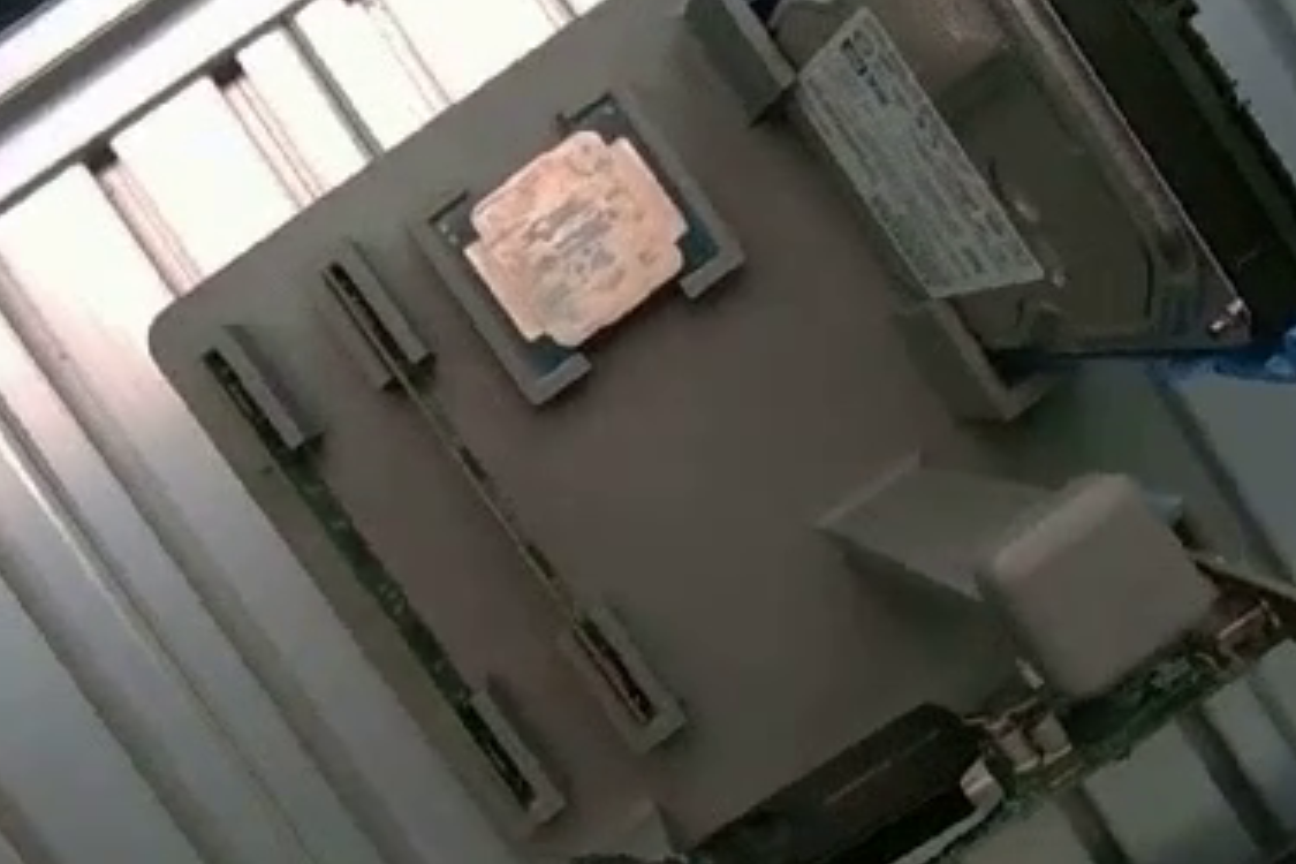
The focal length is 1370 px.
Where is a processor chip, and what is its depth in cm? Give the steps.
Location: (578, 236)
Edge pixels: (494, 300), (659, 179)
Span in pixels = √((659 - 494)² + (300 - 179)²) = 205 px
Physical span ≈ 5.0 cm
Distance from the camera = focal length × physical span / span in pixels = 1370 × 5.0 / 205 = 33.4 cm
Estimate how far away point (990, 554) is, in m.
0.224
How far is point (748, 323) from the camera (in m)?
0.350
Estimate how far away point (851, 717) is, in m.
0.355
